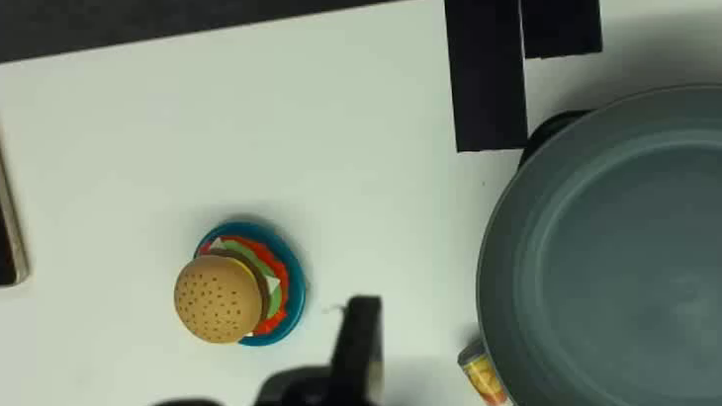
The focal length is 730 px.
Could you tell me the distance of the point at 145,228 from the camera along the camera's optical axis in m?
0.611

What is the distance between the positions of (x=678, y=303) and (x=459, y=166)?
173mm

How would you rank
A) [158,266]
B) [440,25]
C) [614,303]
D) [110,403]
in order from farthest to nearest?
1. [110,403]
2. [158,266]
3. [440,25]
4. [614,303]

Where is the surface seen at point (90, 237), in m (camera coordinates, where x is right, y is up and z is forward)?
(-0.224, -0.030, 0.633)

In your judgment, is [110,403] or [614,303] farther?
[110,403]

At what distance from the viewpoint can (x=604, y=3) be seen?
17.83 inches

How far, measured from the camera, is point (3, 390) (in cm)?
70.2

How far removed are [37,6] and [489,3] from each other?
1306 millimetres

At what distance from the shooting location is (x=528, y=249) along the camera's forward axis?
45.3cm

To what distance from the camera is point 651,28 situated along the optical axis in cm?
44.5

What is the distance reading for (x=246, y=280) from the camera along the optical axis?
52.1 cm

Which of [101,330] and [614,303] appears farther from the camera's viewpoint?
[101,330]

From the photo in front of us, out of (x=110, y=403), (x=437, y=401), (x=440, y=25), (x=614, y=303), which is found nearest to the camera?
(x=614, y=303)

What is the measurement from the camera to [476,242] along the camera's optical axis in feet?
1.673

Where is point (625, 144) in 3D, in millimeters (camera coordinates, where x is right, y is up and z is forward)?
(158, 35, 420)

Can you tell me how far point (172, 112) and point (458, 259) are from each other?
25.0 centimetres

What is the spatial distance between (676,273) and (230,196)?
1.089 feet

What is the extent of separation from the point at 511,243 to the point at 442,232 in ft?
0.262

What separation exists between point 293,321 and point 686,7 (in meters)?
0.353

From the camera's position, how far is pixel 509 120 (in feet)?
1.601

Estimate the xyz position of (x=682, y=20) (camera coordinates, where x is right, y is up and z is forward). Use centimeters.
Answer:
(20.0, 11.4, 43.7)

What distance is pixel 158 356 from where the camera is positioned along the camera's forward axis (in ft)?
2.064

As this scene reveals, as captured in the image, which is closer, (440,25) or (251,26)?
(440,25)
